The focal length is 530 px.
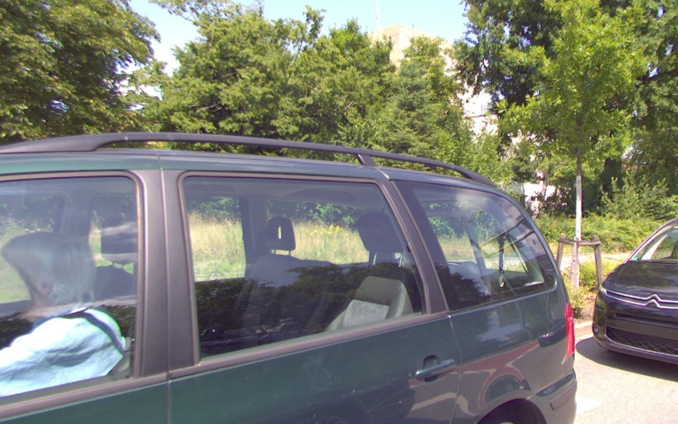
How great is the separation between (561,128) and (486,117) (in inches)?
49.9

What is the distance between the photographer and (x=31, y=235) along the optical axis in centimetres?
162

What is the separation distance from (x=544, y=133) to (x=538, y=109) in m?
0.42

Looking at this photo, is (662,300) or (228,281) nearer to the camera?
(228,281)

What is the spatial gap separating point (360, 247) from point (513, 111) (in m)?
6.97

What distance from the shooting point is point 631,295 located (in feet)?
16.6

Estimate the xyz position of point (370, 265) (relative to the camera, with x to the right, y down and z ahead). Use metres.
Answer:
(0.22, 0.36, 3.66)

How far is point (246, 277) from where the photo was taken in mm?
3194

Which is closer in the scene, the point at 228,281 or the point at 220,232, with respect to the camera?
the point at 220,232

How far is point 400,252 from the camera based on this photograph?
3750 millimetres

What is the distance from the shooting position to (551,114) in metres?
8.34

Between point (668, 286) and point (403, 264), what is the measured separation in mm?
2984

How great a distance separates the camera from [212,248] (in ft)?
5.80

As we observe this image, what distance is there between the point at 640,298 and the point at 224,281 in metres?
4.08

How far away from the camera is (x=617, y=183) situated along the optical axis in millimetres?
24091

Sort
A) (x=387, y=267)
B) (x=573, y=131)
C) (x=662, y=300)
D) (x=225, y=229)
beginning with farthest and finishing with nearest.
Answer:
(x=573, y=131) > (x=662, y=300) > (x=387, y=267) > (x=225, y=229)

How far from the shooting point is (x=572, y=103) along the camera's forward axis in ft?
26.2

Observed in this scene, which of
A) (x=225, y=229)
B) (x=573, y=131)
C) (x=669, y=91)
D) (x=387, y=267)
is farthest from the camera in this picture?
(x=669, y=91)

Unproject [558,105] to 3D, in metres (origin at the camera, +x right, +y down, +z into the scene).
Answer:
(3.54, -1.65, 8.16)

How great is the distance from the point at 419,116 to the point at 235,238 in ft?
63.6

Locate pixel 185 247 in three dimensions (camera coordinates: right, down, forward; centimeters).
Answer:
(-50, 12, 182)

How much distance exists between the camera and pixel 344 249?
2217 millimetres

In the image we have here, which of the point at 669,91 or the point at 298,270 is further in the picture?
the point at 669,91
